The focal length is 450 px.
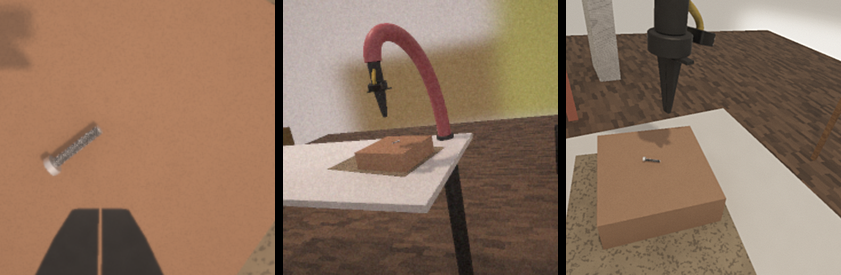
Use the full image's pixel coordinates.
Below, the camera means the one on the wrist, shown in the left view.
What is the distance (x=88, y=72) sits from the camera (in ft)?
0.80

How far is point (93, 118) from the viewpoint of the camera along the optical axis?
0.834ft

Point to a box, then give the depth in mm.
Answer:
[64, 56], 240 mm

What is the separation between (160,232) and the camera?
28.3 centimetres

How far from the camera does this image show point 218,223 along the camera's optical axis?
11.17 inches

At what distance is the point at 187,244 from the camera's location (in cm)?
28.8

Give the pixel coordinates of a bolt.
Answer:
(70, 150)

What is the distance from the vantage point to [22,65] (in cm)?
24.0

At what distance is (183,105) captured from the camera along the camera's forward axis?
0.26m

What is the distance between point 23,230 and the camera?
0.905 ft

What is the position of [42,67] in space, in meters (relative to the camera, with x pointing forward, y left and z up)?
(0.242, 0.053, 0.038)
